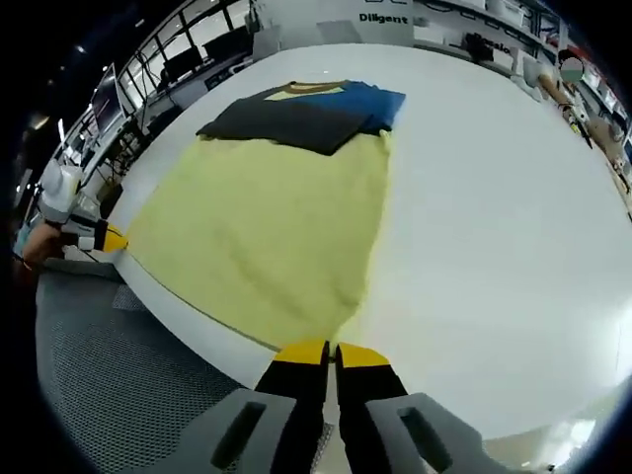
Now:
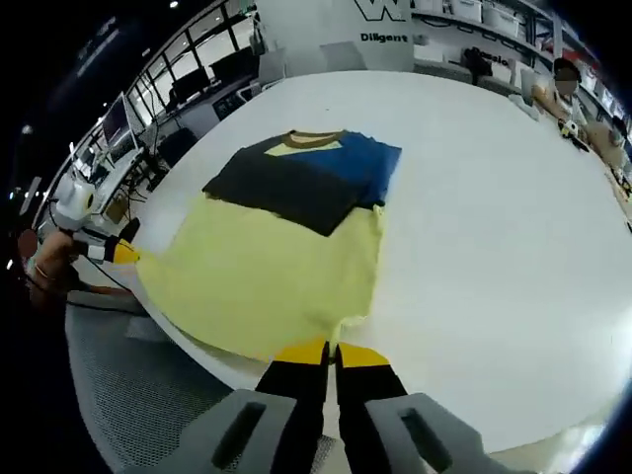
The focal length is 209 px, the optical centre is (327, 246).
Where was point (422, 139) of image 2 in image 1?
[424, 98]
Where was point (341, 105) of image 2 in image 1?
[339, 67]
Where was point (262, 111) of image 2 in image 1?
[256, 75]
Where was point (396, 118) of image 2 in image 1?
[397, 79]
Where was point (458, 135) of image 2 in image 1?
[462, 100]
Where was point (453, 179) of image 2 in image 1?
[460, 133]
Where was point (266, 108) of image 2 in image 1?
[260, 73]
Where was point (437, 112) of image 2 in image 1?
[439, 79]
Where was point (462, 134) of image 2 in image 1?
[466, 99]
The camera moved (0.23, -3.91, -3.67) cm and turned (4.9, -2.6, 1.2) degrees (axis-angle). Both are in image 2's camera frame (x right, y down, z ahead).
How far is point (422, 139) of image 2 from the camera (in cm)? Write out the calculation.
Match in image 1: (424, 98)
Lens distortion: too large to triangulate
Depth by eye ≈ 29.2 cm
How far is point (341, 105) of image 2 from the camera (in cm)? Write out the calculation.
Match in image 1: (339, 67)
Lens distortion: too large to triangulate
Depth by eye ≈ 40.5 cm
